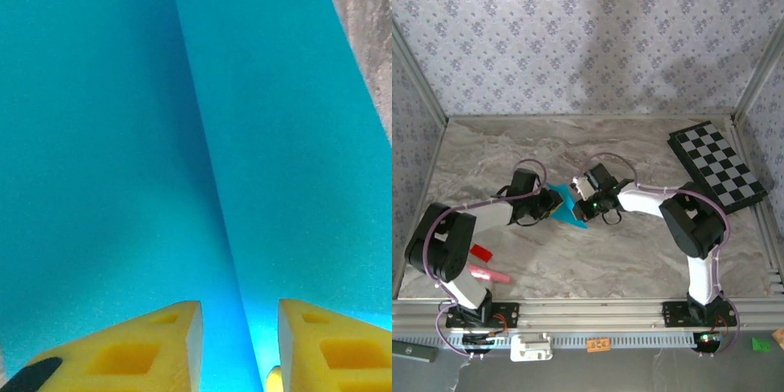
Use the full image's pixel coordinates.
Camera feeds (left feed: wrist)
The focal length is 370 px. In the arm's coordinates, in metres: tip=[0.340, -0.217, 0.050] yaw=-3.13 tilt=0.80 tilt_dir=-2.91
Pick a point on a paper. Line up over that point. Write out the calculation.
Paper: at (116, 142)
Spot straight below the gripper: (186, 286)
Offset right in the image ≈ -0.013 m
Offset up in the image ≈ 0.043 m
Image right, in the arm's axes = (cos(yaw), sin(yaw)) = (cos(-3.13), sin(-3.13)) = (-1.000, -0.012)
Image up, in the arm's axes = (-sin(yaw), cos(yaw)) = (0.012, -1.000)
Move = offset right × image right + offset up × image up = -0.013 × (-1.000, -0.012) + 0.043 × (0.012, -1.000) = (0.014, -0.043) m
Target = tip + move = (0.340, -0.217) + (0.014, -0.043) = (0.354, -0.260) m
Distance to move = √(0.014² + (-0.043)²) = 0.045 m
Lined up already (within 0.02 m)? 0.045 ≥ 0.02, so no
